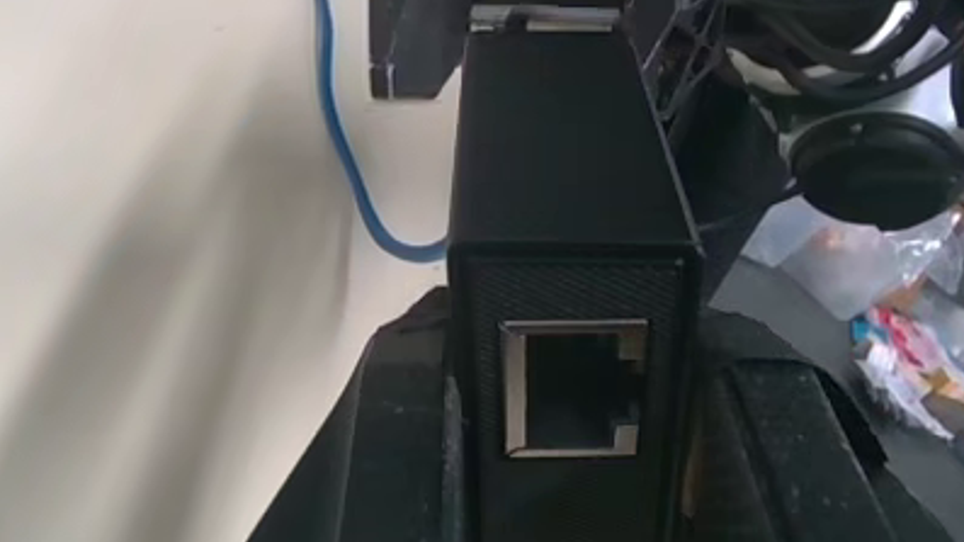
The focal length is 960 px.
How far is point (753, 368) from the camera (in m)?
0.073
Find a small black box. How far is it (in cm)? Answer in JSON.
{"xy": [574, 258], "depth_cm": 7.3}
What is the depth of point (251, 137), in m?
0.339
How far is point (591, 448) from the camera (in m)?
0.080
